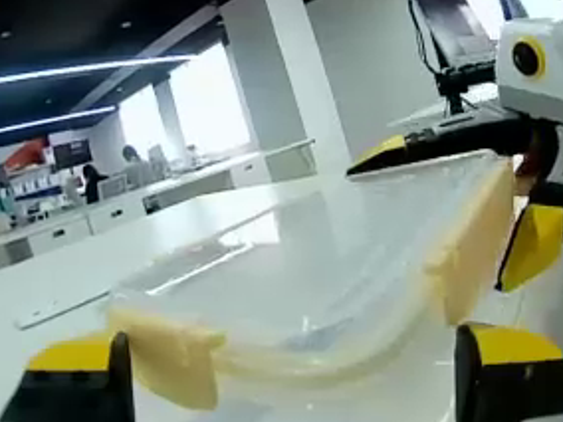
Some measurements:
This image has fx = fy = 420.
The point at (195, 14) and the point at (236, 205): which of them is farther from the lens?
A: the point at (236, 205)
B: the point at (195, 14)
B
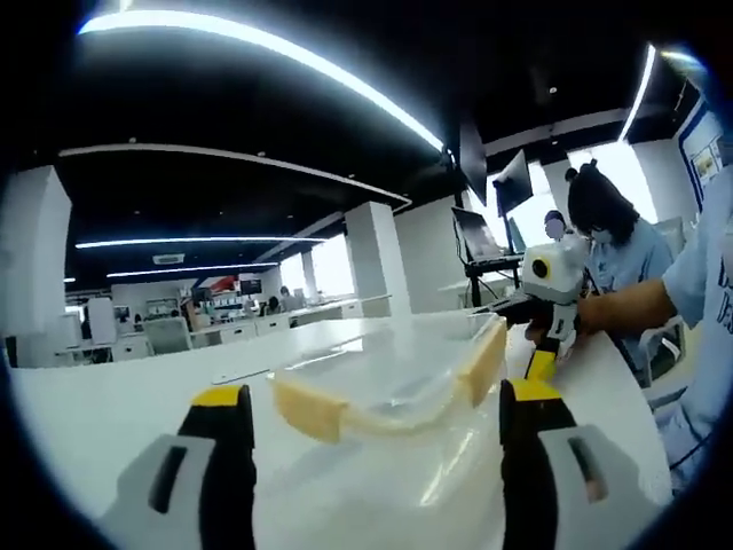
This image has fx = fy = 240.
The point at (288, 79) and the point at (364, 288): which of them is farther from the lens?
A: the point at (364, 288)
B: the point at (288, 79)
A
